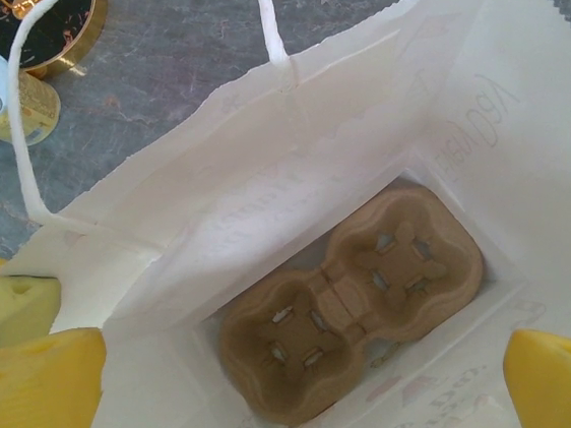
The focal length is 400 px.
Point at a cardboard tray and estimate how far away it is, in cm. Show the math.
Location: (352, 294)
Edges: (235, 387), (459, 223)
Size in pixels = sqrt((459 - 235)**2 + (387 - 223)**2) = 278 px
Real size ~ 21.1 cm
Depth = focal length * real size / size in pixels = 400 * 21.1 / 278 = 30.4 cm
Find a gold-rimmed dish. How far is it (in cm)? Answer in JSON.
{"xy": [65, 21], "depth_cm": 41.6}
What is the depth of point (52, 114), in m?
0.410
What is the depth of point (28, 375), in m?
0.069
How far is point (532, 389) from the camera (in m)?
0.083
